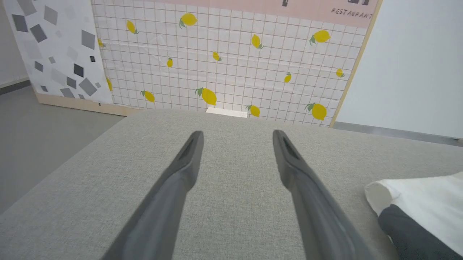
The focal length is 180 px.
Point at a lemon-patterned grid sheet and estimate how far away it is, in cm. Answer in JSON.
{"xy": [262, 64], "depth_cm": 84.8}
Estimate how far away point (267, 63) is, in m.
0.844
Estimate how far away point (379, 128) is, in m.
1.120
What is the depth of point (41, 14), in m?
0.818
